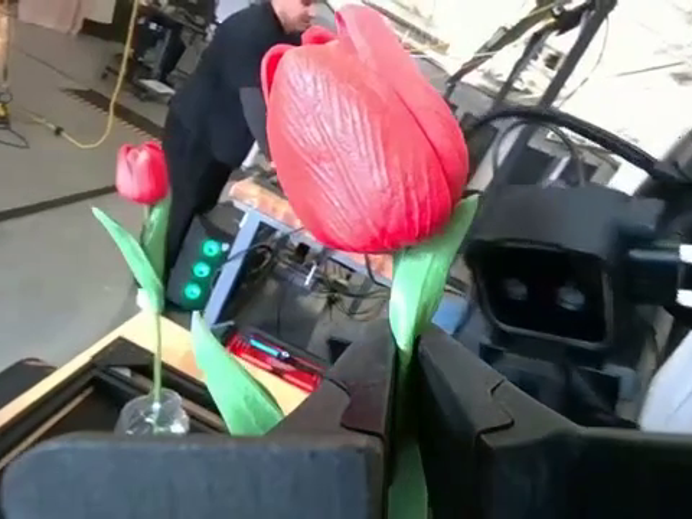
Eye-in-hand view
At what distance from the camera does pixel (55, 199) appear? No need to be exact. Write numbers in words. -> Two hundred seventy centimetres.
What's the range from the camera to pixel (48, 205)? No need to be exact. Write numbers in words. -> Two hundred sixty centimetres.
which one closer to camera, pixel (188, 290) or the red tulip located at (361, 131)? -> The red tulip located at (361, 131).
By what amount is pixel (567, 255) deeper than pixel (353, 355)? No need to be exact. Write numbers in words. -> Seven centimetres.
What is the Euclidean distance between pixel (48, 205) and the red tulip located at (361, 131)? No need to be exact. Write numbers in words. -> Three hundred one centimetres.
